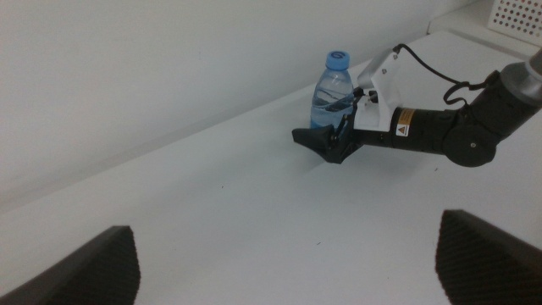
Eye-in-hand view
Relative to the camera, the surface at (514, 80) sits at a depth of 39.8cm.
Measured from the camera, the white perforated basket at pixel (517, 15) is 89.9cm away.
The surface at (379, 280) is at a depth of 46.0cm.
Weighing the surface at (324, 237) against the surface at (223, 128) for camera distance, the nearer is the surface at (324, 237).
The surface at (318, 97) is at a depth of 57.2cm.
